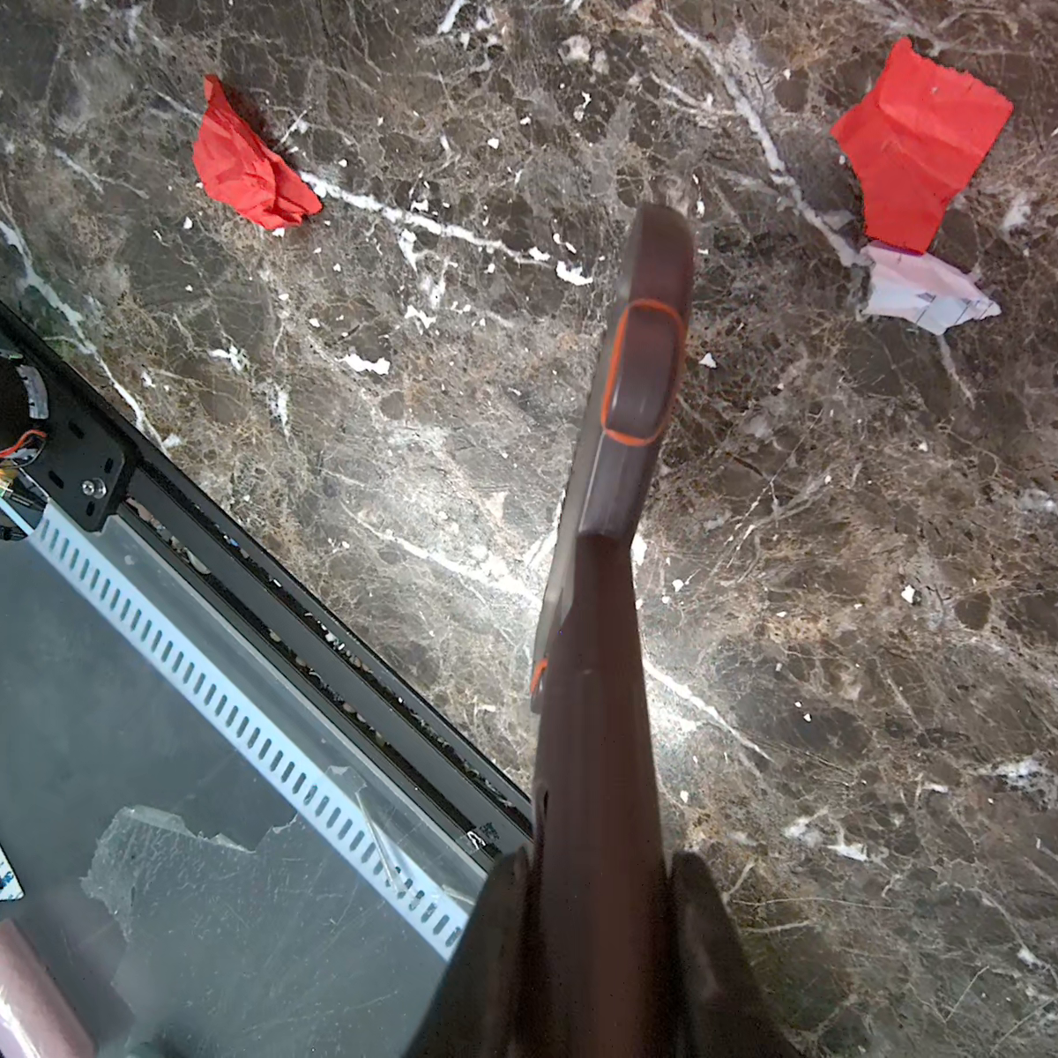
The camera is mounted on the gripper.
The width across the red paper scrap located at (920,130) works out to 6 cm.
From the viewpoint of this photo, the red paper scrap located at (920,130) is 27 cm away.
